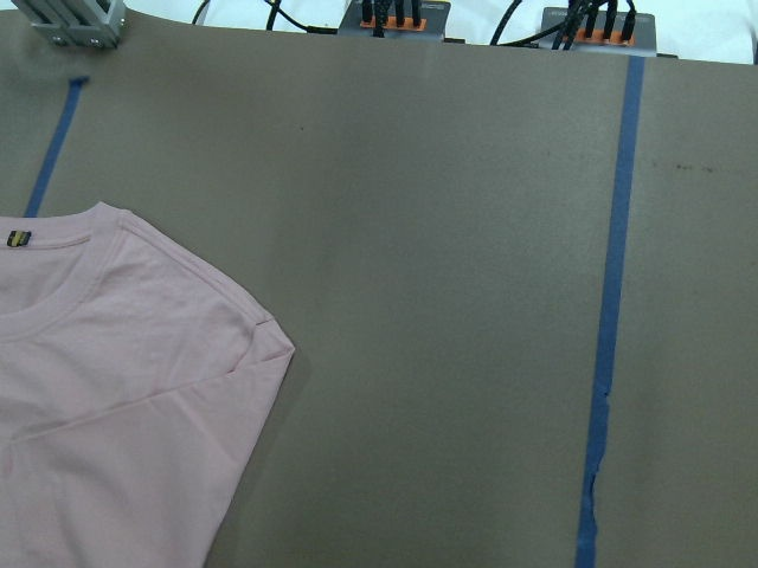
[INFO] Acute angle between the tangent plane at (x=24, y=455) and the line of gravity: 88 degrees
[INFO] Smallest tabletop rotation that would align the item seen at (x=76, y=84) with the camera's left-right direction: 78 degrees
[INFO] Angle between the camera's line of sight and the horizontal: 73 degrees
